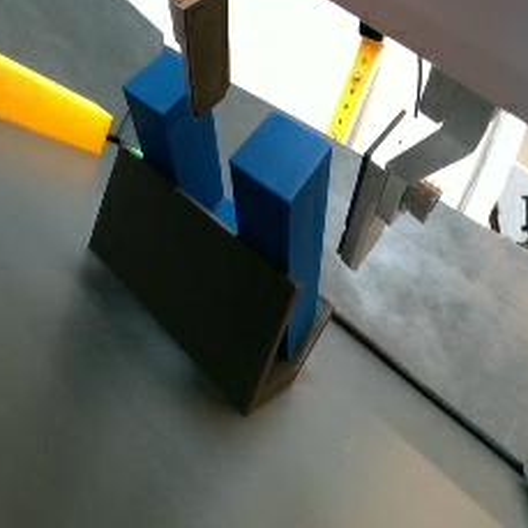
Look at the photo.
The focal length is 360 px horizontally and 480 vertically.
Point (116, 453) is 0 centimeters above the tabletop.
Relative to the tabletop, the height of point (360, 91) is 22 centimeters.
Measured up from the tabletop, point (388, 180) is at 9 centimeters.
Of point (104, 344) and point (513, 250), point (513, 250) is higher.
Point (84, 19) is 10 centimeters above the tabletop.
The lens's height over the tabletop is 7 centimeters.
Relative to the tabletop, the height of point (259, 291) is 4 centimeters.
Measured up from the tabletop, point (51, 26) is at 7 centimeters.
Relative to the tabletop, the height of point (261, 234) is 6 centimeters.
